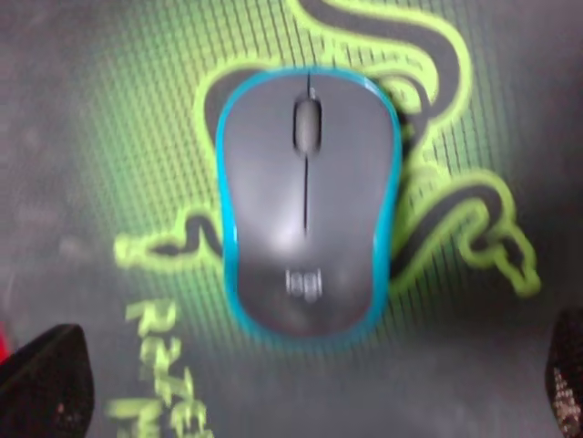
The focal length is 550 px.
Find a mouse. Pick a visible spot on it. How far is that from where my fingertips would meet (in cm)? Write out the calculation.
Where the fingertips would meet: pixel (313, 356), depth ~ 12.4 cm
Mouse: pixel (308, 139), depth ~ 16.4 cm
Forward = object depth - fingertip depth = 16.4 - 12.4 = 4.0 cm
Right of the fingertips ~ 0.0 cm
Down from the fingertips ~ -5.5 cm
Total distance = sqrt(forward**2 + right**2 + down**2) = sqrt(4.0**2 + 0.0**2 + (-5.5)**2) = 6.8 cm
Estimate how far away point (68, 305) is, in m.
0.205
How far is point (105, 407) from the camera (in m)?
0.088
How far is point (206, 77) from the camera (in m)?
0.183
